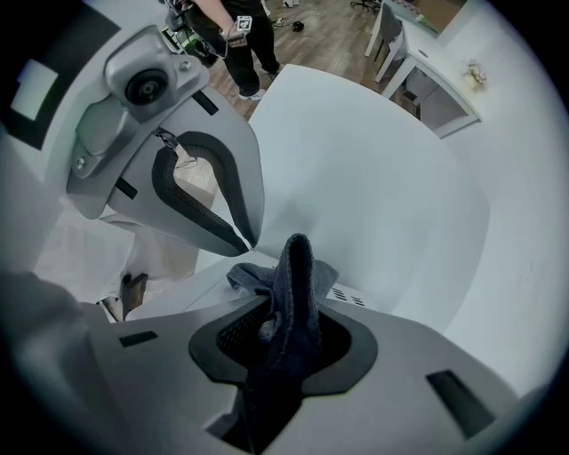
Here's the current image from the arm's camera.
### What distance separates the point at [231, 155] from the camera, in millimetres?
Approximately 71 mm.

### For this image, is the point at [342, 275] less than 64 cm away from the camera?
yes

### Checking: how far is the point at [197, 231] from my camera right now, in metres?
Roughly 0.077 m.

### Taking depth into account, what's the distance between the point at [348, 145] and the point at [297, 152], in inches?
~4.6 in

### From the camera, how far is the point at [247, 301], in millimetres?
Around 89 mm.

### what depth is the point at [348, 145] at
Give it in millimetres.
I'd estimate 258 mm.

